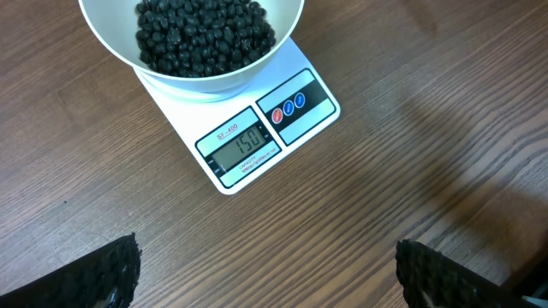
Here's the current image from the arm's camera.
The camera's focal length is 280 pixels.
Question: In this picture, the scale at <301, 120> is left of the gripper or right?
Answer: right

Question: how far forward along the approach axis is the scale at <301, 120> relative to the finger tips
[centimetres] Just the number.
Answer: 19.9

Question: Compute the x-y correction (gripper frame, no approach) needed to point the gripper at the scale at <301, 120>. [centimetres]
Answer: right: 2.8 and down: 2.1

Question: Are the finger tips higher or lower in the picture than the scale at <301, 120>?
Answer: lower

